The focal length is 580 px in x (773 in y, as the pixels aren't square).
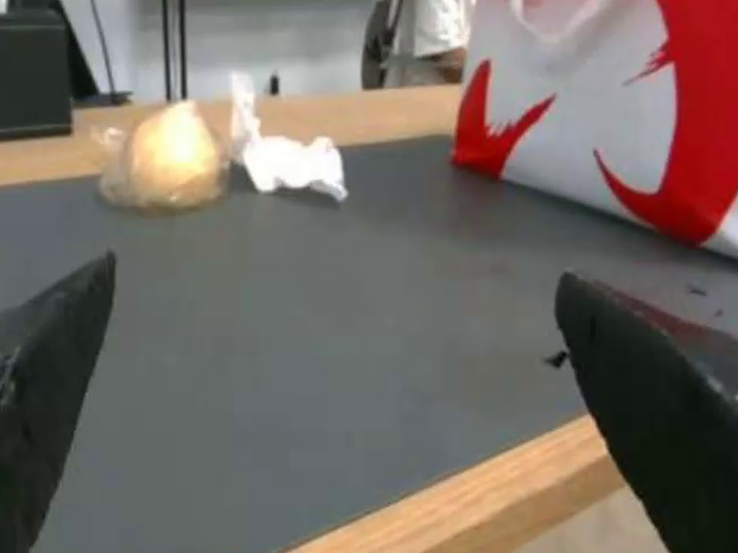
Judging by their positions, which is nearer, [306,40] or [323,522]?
[323,522]

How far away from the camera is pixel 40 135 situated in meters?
0.582

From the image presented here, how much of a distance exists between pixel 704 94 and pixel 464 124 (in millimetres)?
222

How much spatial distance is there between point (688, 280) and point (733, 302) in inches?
1.20

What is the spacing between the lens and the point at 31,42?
555mm

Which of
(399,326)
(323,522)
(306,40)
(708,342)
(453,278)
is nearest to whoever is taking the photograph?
(708,342)

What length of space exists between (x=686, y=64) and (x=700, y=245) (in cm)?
10.8

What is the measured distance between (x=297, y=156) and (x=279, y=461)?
29.7 cm

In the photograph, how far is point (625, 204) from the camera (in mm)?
503

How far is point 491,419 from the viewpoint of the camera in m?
0.289

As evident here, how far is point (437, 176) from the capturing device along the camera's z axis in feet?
1.939

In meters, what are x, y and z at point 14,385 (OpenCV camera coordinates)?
(-0.055, 0.013, 0.083)

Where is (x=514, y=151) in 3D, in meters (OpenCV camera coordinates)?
(0.133, -0.088, 0.567)

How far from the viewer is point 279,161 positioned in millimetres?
500

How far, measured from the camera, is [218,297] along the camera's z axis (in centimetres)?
34.9

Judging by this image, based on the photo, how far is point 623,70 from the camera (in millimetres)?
457

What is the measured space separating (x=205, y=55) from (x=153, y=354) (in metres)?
2.951

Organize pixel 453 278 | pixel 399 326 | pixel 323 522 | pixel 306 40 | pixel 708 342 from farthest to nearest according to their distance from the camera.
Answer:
pixel 306 40, pixel 453 278, pixel 399 326, pixel 323 522, pixel 708 342

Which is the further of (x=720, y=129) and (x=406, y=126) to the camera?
(x=406, y=126)

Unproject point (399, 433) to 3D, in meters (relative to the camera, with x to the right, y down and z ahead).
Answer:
(0.013, 0.055, 0.272)

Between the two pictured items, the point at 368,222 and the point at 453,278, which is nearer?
the point at 453,278

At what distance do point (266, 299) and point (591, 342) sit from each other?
258mm

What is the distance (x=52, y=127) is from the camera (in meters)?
0.586
